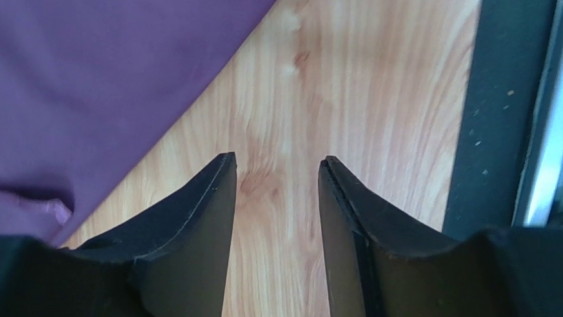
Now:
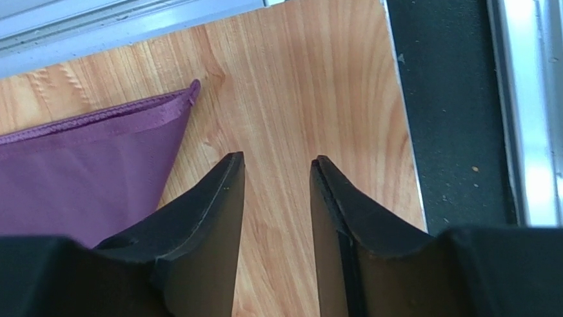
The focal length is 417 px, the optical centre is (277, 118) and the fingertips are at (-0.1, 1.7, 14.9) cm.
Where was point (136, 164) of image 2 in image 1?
[223, 14]
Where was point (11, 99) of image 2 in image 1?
out of view
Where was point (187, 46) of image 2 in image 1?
out of view
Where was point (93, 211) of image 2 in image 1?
[163, 52]
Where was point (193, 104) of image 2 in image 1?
out of view
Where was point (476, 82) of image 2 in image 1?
[538, 16]
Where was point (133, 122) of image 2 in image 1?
out of view
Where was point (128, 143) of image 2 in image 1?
out of view
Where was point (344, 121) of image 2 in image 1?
[423, 17]
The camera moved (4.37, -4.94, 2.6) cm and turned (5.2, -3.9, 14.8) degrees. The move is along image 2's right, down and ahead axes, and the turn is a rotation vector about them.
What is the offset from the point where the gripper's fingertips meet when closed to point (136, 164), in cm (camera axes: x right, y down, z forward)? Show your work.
Match in image 1: (223, 14)
Lens distortion: small
With the camera's turn undone = (223, 14) rotated by (-5.2, 3.9, -14.8) degrees = (233, 67)
Parallax in x = 233 - 136 = 97 px
Pixels from centre = 233 - 277 = -44 px
Depth = (focal length × move right - pixels from centre × move ahead) / parallax = (417 × 4.37 - (-44) × 2.6) / 97 = (1822.29 - (-114.4)) / 97 = 1936.69 / 97 = 20.0 cm
Right of the camera = (x - centre x) × depth / focal length = (136 - 277) × 20.0 / 417 = -6.8 cm
Down from the camera = (y - centre y) × depth / focal length = (164 - 118) × 20.0 / 417 = 2.2 cm
From the fingertips = (right, down, depth) - fingertips = (-6.8, 2.2, 20.0) - (-0.1, 1.7, 14.9) = (-6.7, 0.5, 5.1) cm
Between the fingers? no
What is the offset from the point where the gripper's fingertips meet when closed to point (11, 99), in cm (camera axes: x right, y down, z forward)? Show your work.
Match in image 1: out of view, so can't triangulate
Depth by eye ≈ 21.6 cm
Right of the camera = (x - centre x) × depth / focal length = (11 - 277) × 21.6 / 417 = -13.8 cm
Down from the camera = (y - centre y) × depth / focal length = (99 - 118) × 21.6 / 417 = -1.0 cm
From the fingertips = (right, down, depth) - fingertips = (-13.8, -1.0, 21.6) - (-0.1, 1.7, 14.9) = (-13.7, -2.7, 6.7) cm
Between the fingers? no
